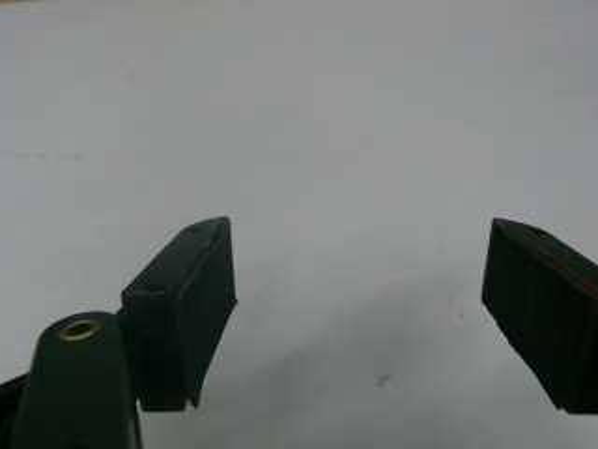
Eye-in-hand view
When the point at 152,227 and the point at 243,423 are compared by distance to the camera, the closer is the point at 243,423.
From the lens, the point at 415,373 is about 12 cm away.
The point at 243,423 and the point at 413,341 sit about 6 cm from each other.
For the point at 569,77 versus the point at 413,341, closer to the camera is the point at 413,341.
